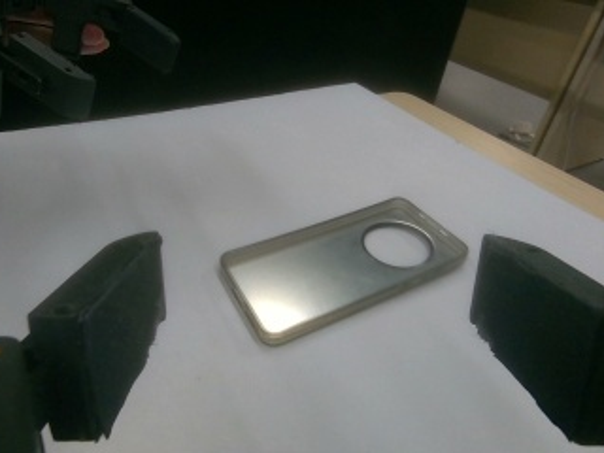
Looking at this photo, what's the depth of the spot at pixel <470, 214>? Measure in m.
approximately 0.356 meters
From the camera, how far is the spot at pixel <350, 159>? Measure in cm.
approximately 41.7 centimeters
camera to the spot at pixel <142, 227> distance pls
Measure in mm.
approximately 309 millimeters
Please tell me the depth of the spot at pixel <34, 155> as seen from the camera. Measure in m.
approximately 0.375 meters
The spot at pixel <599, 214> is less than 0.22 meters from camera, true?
no
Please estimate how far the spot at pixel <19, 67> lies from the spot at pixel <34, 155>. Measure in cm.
approximately 23.3 centimeters
